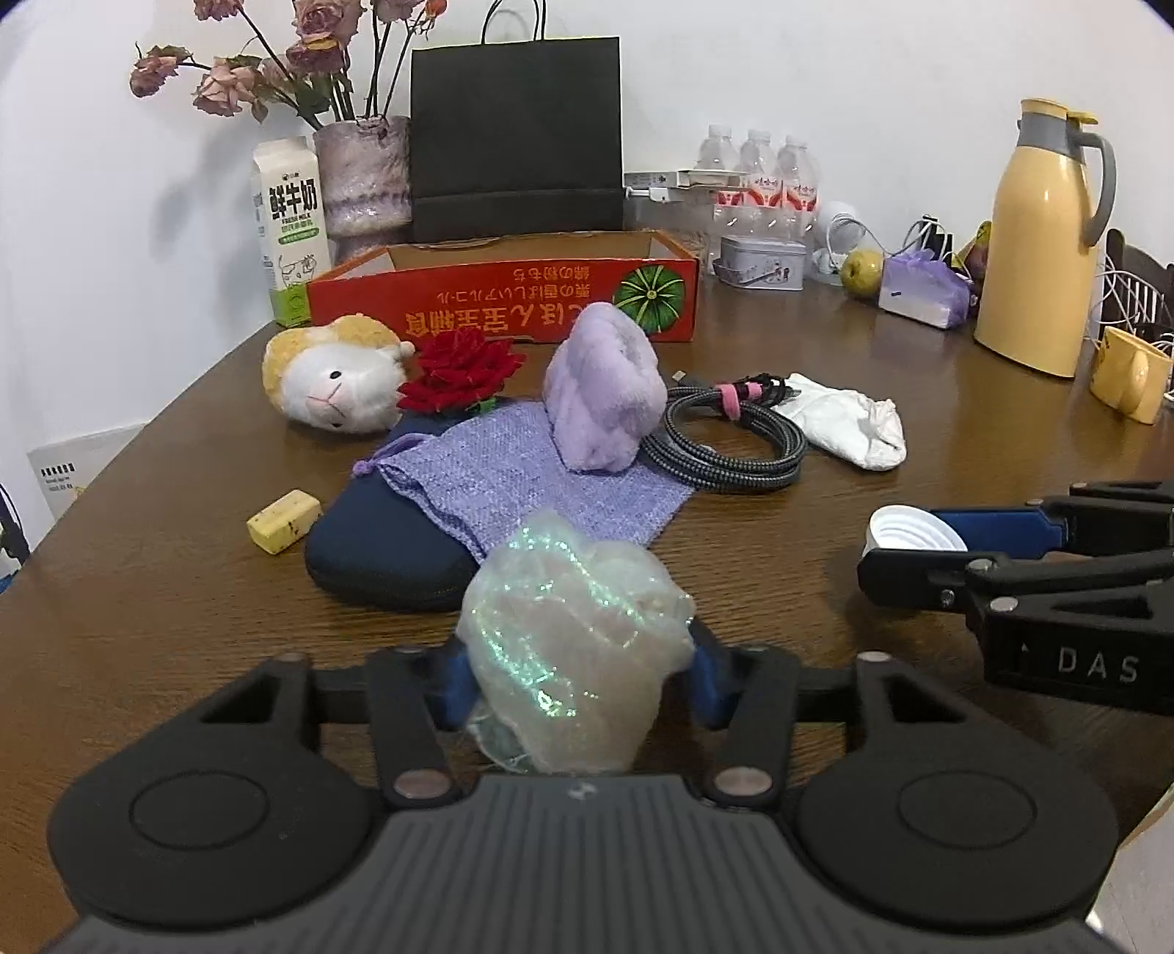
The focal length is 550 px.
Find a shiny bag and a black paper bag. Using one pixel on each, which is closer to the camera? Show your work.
Shiny bag: at (577, 646), depth ≈ 10.8 cm
Black paper bag: at (515, 139), depth ≈ 54.4 cm
Comparison: 10.8 < 54.4
Closer to the camera: shiny bag
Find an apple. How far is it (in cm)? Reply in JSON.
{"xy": [863, 271], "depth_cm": 60.8}
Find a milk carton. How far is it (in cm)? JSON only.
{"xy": [290, 231], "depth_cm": 51.1}
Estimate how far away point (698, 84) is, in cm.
60.9
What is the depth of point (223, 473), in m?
0.273
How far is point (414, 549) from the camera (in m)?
0.175
